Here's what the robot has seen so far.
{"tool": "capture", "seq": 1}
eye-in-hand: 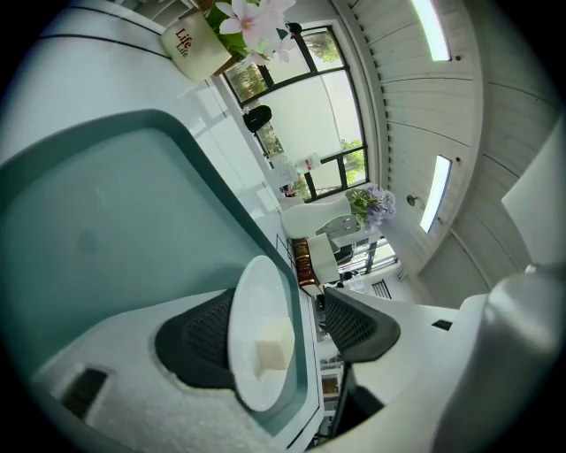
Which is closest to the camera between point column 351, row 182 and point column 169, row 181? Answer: point column 169, row 181
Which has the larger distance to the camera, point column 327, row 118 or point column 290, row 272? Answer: point column 327, row 118
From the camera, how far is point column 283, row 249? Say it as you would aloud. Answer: thirty-three centimetres
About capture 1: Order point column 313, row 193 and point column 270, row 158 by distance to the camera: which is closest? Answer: point column 270, row 158
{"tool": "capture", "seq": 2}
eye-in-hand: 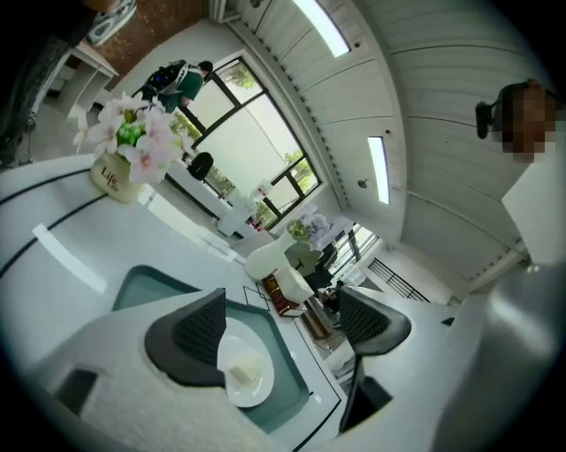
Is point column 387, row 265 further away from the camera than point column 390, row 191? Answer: yes
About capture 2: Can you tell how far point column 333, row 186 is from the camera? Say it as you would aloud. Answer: three hundred forty-two centimetres
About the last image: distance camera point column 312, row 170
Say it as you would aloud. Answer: three hundred thirty-seven centimetres
